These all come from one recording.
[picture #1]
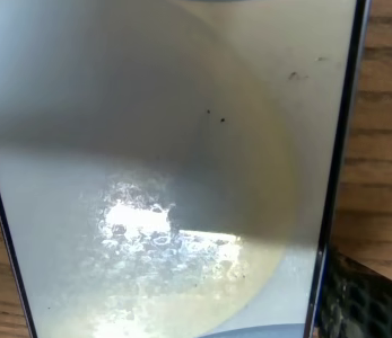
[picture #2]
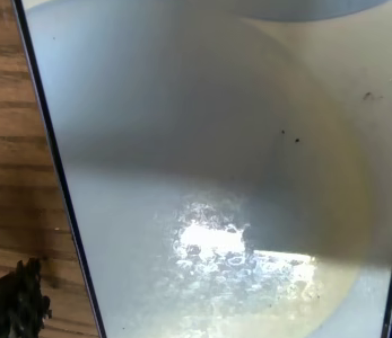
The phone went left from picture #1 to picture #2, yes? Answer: no
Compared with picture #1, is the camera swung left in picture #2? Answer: yes
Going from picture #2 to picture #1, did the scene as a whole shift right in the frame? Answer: no
